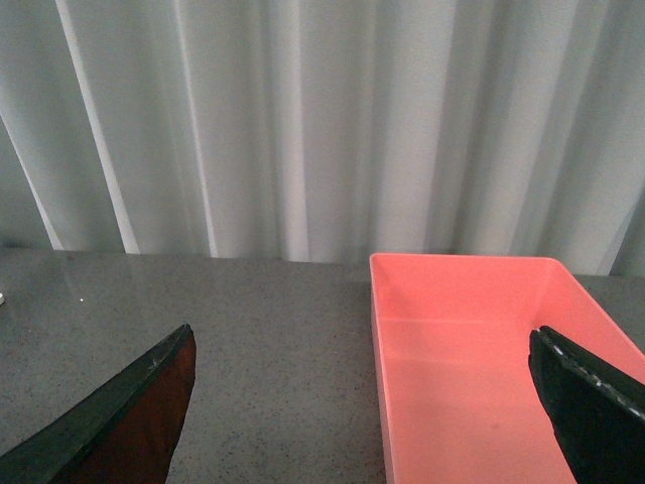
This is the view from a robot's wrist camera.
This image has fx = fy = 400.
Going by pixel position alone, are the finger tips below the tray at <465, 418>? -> no
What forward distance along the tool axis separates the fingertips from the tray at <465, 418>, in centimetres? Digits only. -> 19.6
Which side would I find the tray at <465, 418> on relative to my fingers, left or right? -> right
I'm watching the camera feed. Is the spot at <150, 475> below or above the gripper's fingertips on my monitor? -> below
